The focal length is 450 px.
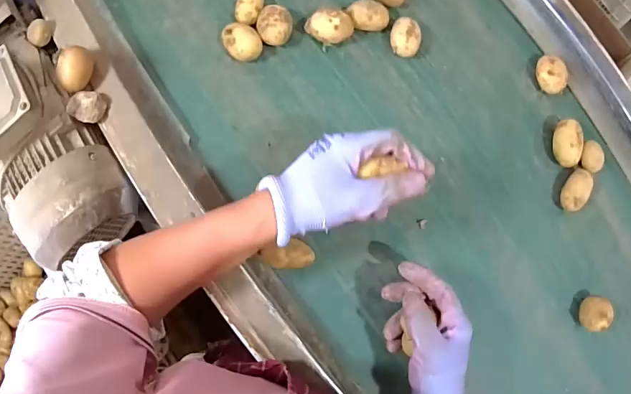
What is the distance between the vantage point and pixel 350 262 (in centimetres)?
48.4

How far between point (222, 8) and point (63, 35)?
7.92 inches

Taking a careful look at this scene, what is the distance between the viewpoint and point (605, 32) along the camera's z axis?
80.8 centimetres

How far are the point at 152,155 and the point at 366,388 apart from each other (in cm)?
33.7

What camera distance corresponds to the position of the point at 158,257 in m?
0.33

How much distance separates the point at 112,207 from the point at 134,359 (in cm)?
17.1

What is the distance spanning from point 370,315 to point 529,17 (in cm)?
45.9

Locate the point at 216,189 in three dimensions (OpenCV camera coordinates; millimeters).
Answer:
(-106, -8, 466)

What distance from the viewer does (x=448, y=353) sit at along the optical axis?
383 mm

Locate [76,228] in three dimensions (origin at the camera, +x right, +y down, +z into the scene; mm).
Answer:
(-228, 29, 380)

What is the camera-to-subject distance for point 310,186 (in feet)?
1.12

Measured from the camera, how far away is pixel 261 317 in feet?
1.36

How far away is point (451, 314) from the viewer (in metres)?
0.40

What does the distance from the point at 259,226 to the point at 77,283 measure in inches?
6.36

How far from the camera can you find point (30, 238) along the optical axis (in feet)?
1.23

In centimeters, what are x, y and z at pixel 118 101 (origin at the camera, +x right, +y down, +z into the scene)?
(-20.8, -10.1, 43.0)

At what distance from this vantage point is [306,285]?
0.47m

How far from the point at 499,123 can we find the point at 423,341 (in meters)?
0.30
